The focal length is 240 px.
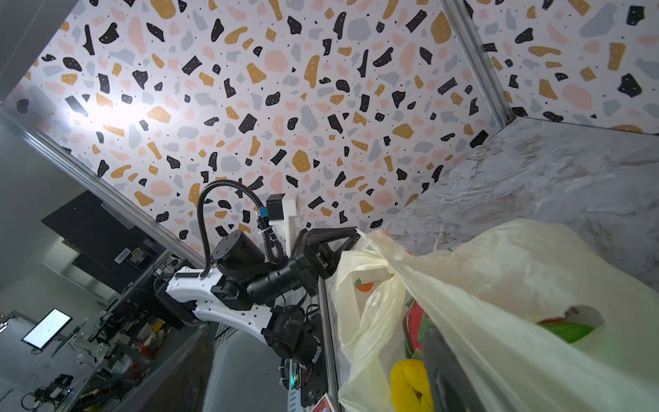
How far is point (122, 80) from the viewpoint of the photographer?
1.990ft

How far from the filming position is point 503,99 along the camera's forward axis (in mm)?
701

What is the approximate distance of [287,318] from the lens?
0.542m

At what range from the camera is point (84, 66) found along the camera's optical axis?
0.584 metres

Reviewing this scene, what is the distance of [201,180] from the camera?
2.393 feet

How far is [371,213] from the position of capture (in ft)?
2.738

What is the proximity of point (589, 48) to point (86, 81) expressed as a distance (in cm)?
111.2

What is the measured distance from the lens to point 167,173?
0.707m

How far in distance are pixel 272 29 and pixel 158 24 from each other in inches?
11.12

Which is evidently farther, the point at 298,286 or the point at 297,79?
the point at 297,79

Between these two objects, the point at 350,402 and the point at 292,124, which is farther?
the point at 292,124

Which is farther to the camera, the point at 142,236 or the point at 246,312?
the point at 142,236

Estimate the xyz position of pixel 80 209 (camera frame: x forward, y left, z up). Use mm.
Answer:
(711, 776, -11)

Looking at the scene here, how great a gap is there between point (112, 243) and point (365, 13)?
1.004 m

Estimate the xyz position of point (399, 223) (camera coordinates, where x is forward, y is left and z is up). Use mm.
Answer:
(721, -205, -47)

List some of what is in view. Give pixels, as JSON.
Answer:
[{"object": "yellow fruit", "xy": [408, 386]}]

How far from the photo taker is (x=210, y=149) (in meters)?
0.701

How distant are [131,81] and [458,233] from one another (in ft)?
2.961
